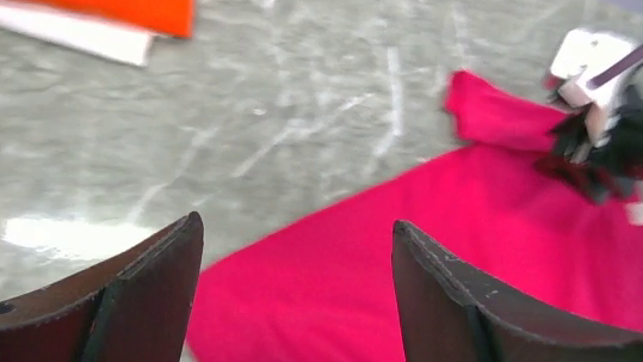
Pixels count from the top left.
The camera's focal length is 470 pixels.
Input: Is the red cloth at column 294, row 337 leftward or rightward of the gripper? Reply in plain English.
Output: I'd say left.
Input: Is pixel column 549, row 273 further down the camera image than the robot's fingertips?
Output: Yes.
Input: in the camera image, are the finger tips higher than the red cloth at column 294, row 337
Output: Yes.
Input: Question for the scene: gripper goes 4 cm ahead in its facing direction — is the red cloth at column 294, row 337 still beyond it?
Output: yes
